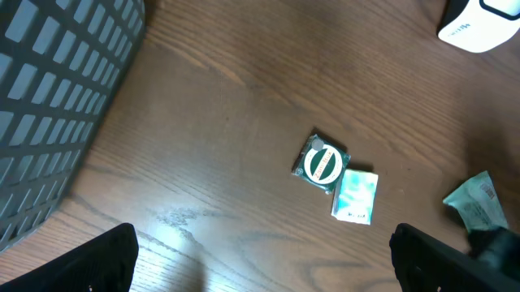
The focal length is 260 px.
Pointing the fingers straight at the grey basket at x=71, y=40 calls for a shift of 16 cm left and 6 cm up.
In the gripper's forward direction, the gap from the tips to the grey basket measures 16 cm.
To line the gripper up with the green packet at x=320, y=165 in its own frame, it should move 8 cm right and 12 cm down.
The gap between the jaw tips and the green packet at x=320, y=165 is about 29 cm.
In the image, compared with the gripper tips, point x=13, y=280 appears lower.
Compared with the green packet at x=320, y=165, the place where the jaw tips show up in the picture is lower.
